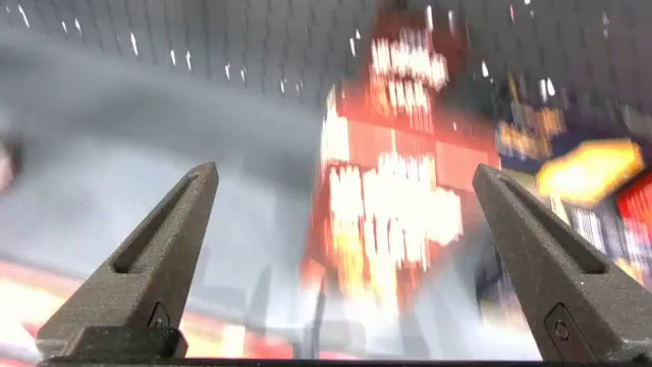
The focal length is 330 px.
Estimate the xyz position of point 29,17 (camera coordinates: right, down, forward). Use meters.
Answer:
(-0.379, -0.212, 0.428)

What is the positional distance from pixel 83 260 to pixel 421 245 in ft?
0.812

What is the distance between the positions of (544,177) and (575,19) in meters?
0.170

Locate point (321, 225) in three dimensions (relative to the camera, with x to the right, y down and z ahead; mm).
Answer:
(-1, 28, 220)

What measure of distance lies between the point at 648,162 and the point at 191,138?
49.9 cm

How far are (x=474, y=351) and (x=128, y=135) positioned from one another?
38.0 centimetres

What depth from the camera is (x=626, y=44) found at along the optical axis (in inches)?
12.67

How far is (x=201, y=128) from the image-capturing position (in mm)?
374

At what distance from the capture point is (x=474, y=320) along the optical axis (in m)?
0.275

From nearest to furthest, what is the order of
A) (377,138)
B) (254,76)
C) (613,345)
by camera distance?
(613,345)
(377,138)
(254,76)

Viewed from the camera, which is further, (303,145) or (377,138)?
(303,145)

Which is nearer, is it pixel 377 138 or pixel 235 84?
pixel 377 138

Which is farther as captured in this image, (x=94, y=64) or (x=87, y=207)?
(x=94, y=64)

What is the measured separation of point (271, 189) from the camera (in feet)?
1.090

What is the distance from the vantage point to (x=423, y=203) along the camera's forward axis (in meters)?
0.189

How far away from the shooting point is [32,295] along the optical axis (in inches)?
9.09

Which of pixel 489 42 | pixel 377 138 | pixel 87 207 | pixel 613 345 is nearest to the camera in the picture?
pixel 613 345

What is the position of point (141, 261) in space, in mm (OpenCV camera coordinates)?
(-43, 19, 79)

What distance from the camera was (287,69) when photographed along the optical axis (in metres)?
0.421

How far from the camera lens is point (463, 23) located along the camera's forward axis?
34.9 cm

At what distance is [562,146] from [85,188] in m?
0.499

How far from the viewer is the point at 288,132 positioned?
39.9 centimetres

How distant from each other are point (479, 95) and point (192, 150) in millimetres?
334
